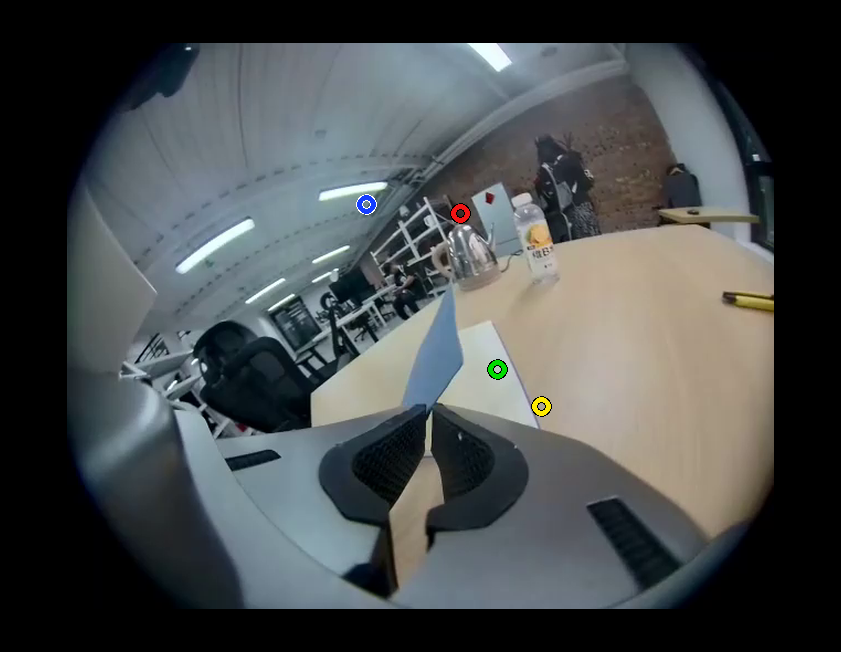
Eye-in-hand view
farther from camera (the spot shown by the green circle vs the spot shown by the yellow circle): The spot shown by the green circle
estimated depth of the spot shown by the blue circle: 3325 millimetres
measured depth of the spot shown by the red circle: 3032 millimetres
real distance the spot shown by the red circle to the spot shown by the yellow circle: 3790 millimetres
